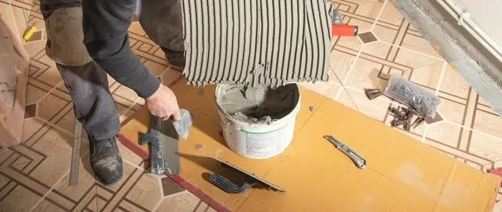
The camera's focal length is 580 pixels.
What's the z-distance of the work boot at <106, 160> from the camera?
Somewhere near 2.03 m.
How much is the width of the work boot at <106, 160>?
About 0.11 m.
Before I do anything, I need to know how wide the metal ruler at <75, 154> is.
Approximately 0.03 m.
Determine whether the white plastic bucket at <257, 132> is narrower than 0.2 m. Answer yes or no.
No.
